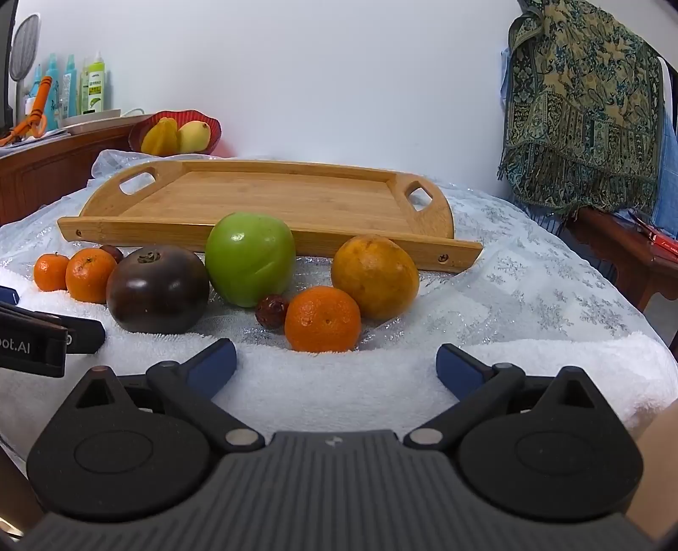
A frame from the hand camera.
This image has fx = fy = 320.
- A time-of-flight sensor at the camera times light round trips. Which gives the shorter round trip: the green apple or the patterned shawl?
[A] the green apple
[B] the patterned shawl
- A
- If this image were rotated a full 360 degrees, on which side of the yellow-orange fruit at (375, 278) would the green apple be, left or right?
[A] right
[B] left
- B
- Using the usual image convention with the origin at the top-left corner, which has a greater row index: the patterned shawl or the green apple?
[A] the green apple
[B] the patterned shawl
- A
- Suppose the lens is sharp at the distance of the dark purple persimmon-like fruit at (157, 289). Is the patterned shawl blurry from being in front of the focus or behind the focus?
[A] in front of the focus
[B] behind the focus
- B
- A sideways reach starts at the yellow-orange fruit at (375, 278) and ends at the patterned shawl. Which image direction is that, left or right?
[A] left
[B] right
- B
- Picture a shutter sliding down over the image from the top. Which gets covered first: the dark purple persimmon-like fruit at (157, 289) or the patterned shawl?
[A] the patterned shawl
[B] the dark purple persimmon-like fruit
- A
